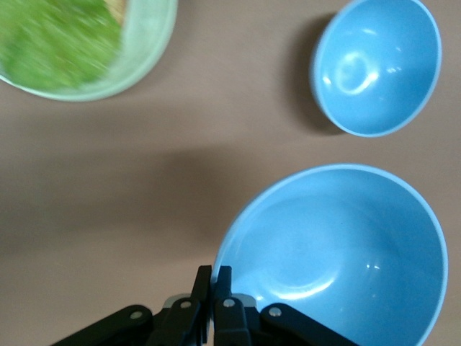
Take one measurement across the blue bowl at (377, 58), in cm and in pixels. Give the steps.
Actual span ≈ 13.2 cm
Opposite edges: (311, 68), (440, 68)
Span in pixels = 440 - 311 = 129 px
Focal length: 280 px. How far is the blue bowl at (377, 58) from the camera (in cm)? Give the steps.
Distance = focal length * actual span / span in pixels = 280 * 13.2 / 129 = 28.7 cm
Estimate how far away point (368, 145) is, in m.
0.357
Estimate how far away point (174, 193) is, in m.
0.333
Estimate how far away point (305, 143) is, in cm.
34.2
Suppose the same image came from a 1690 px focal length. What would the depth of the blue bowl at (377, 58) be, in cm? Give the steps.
Distance = focal length * actual span / span in pixels = 1690 * 13.2 / 129 = 172.9 cm
